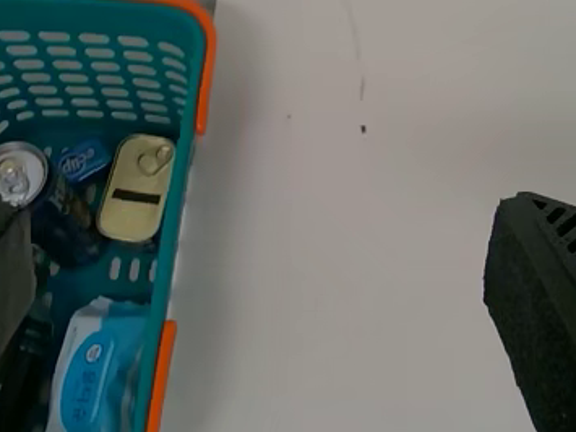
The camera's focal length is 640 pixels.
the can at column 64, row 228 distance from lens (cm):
51.3
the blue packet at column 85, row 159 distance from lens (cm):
60.2
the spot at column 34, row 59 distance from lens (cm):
54.6
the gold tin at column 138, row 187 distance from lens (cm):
56.7
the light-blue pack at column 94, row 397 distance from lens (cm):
49.0
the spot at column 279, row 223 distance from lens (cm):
45.9
